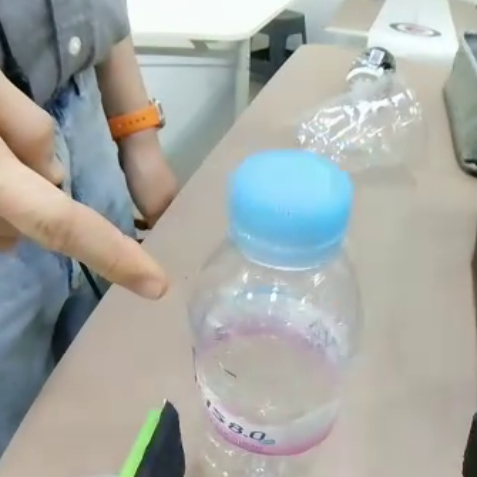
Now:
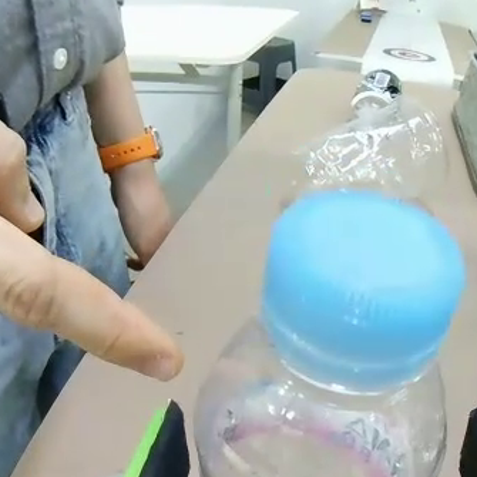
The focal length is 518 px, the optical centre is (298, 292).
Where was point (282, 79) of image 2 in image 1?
[290, 50]
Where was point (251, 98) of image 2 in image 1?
[261, 69]
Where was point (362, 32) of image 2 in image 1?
[370, 6]
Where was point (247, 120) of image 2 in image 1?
[254, 90]
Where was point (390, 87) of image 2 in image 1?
[384, 63]
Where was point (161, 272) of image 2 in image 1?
[169, 227]
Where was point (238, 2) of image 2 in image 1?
out of view
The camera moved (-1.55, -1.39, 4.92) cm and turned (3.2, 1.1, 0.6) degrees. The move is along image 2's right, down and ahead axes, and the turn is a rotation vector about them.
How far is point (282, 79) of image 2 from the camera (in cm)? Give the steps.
In image 1: (290, 50)
Lens distortion: too large to triangulate
Estimated depth ≈ 318.0 cm
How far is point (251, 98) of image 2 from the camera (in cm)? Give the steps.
In image 1: (261, 69)
Lens distortion: too large to triangulate
Estimated depth ≈ 310.7 cm
